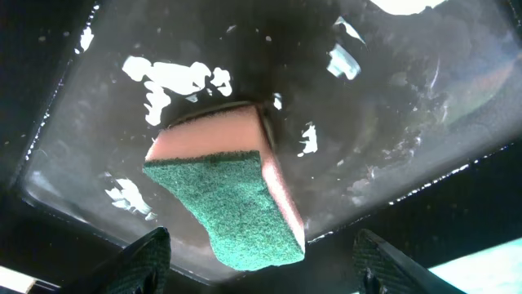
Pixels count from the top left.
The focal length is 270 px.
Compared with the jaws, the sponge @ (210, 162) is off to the left.
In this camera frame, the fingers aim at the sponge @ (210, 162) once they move up.
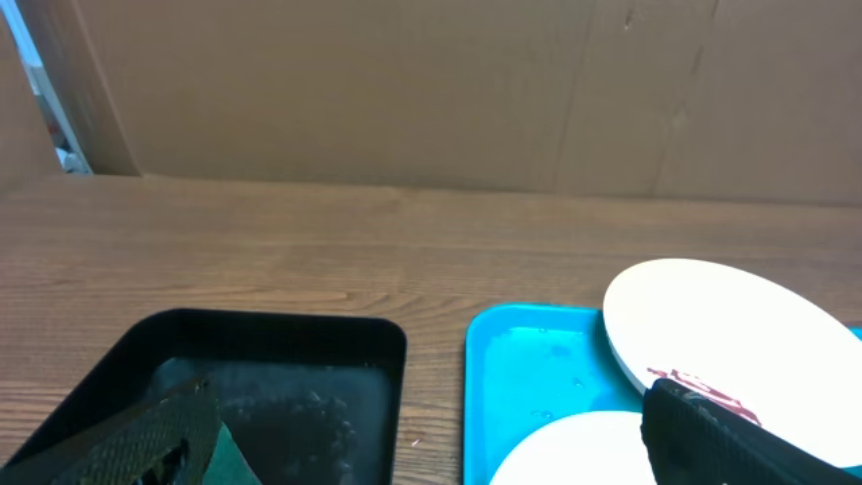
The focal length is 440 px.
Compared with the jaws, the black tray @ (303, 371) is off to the left.
